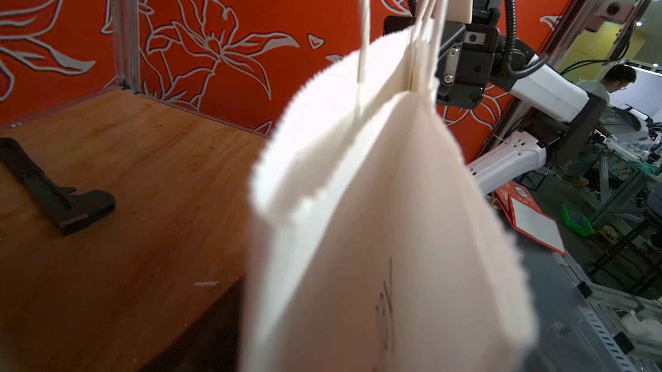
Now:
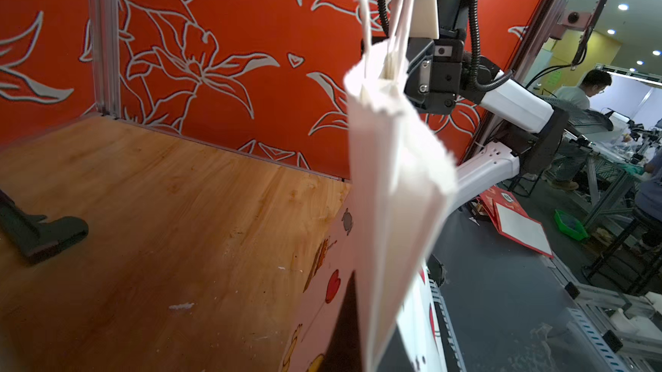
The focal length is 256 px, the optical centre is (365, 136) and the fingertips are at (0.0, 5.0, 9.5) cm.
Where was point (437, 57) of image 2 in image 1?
[467, 45]
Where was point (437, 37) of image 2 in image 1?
[469, 22]
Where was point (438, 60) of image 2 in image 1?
[468, 49]
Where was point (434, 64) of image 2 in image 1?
[463, 53]
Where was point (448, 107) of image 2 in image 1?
[473, 101]
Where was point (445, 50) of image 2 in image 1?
[477, 37]
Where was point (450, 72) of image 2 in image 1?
[480, 62]
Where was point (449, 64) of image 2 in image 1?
[480, 54]
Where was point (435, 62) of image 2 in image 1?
[464, 50]
